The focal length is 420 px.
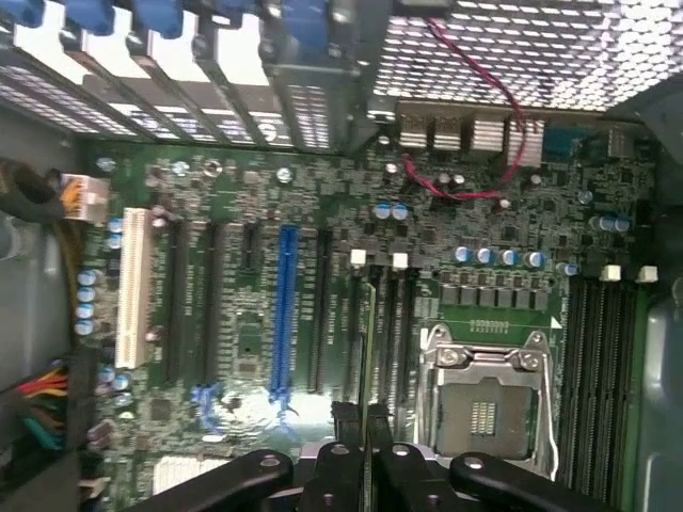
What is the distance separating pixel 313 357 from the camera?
23.6cm

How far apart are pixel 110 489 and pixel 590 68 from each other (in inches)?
12.36

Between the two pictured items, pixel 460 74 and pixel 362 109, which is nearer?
pixel 460 74

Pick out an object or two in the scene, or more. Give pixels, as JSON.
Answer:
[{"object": "ram", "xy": [368, 320]}]

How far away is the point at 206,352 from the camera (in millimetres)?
234

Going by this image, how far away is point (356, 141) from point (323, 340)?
0.113 m

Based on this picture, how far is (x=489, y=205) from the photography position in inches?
9.33

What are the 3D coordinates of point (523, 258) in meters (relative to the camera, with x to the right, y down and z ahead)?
(0.103, -0.001, 0.236)

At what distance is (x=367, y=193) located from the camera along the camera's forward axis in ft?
0.775

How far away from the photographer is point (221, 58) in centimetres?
12.9

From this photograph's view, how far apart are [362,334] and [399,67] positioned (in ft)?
0.451

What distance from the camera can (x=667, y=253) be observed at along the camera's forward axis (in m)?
0.227

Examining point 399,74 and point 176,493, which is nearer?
point 176,493

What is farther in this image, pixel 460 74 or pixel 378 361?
pixel 378 361

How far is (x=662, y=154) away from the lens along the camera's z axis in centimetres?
23.6

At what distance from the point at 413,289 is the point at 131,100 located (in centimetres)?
16.3

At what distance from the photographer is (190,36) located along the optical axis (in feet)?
0.412

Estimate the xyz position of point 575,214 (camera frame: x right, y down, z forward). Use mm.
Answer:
(134, -26, 237)
